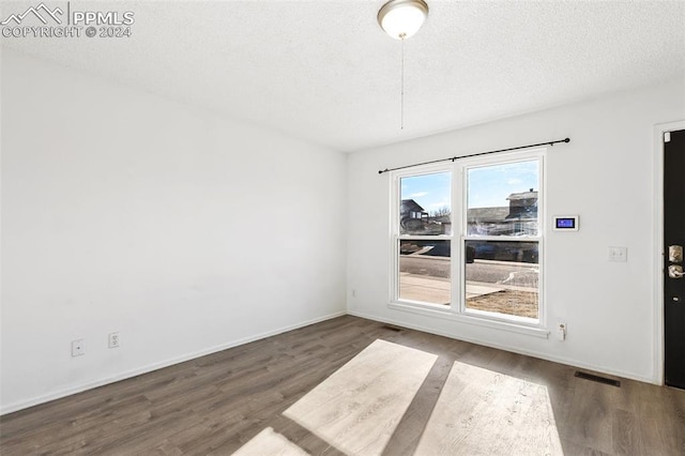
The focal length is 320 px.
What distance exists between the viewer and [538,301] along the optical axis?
3.52 m

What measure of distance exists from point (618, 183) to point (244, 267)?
404cm

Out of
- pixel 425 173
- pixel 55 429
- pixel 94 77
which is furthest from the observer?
pixel 425 173

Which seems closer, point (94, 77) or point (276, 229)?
point (94, 77)

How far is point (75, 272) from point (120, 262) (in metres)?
0.32

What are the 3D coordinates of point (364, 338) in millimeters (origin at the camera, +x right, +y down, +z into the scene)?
(280, 1416, 4043)

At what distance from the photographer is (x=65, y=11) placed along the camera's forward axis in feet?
6.66

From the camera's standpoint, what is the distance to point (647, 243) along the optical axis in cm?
288

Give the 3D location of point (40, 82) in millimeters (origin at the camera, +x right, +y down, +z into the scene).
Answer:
(-2396, -1149, 2506)

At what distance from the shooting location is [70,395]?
2596 millimetres

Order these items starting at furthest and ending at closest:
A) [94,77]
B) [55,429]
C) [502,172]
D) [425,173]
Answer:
1. [425,173]
2. [502,172]
3. [94,77]
4. [55,429]

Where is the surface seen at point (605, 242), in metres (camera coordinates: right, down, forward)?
(2.57, 0.14, 3.09)

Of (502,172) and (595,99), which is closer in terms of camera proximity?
(595,99)

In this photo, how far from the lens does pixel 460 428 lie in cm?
221

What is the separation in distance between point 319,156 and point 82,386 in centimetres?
377

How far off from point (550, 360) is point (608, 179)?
1.93 metres

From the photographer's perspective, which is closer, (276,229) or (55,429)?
(55,429)

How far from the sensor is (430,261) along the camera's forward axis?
4.47 m

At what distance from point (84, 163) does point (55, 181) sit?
0.26 metres

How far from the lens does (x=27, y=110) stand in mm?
2449

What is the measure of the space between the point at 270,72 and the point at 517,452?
330cm

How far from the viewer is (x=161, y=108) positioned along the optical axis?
318 centimetres

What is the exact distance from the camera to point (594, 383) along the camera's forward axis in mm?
2832
